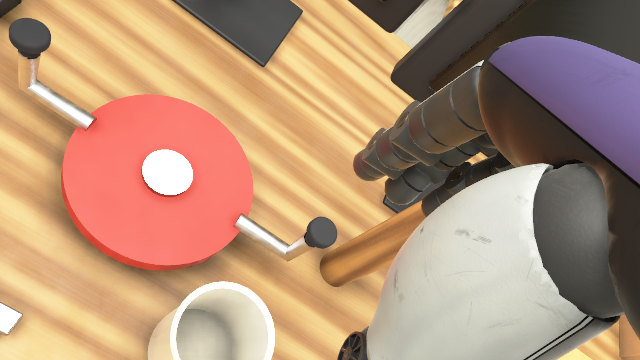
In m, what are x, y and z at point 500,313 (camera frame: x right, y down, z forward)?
(0.045, 0.033, 0.123)

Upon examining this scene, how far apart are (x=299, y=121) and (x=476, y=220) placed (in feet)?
2.063

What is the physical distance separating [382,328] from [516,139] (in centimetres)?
7.4

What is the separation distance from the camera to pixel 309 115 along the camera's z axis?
29.92 inches

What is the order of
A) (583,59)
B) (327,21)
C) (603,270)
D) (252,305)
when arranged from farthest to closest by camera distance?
(327,21) → (252,305) → (583,59) → (603,270)

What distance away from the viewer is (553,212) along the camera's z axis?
0.387ft

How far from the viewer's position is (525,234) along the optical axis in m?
0.120

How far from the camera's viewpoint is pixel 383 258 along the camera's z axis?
0.560 metres

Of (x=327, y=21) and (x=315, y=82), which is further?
(x=327, y=21)

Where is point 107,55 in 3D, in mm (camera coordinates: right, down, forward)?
(-271, -159, 631)

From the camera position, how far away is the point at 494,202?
0.127m

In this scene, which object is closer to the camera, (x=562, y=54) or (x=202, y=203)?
(x=562, y=54)

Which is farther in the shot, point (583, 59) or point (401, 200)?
point (401, 200)

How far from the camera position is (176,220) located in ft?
1.790

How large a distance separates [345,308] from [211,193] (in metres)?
0.235

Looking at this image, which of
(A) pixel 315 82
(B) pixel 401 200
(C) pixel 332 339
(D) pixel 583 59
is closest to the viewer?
(D) pixel 583 59

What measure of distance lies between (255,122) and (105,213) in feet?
0.852

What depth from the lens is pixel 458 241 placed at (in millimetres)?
130

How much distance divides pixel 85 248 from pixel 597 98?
520mm

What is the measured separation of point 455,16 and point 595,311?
50.2cm

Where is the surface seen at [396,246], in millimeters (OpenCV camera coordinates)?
(82, 72, 534)

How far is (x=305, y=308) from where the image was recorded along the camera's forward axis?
0.626 meters

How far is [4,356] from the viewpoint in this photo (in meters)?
0.456
